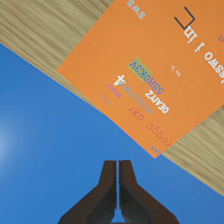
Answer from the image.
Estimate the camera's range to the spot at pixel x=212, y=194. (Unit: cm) 29.0 centimetres.
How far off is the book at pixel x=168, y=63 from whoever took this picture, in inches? 7.3 inches.
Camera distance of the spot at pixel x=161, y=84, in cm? 19.5 centimetres.
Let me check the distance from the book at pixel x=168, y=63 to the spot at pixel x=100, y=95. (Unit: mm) 79 millimetres.
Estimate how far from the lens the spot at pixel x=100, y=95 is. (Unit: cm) 20.3 centimetres.
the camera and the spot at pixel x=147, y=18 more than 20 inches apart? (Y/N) N.
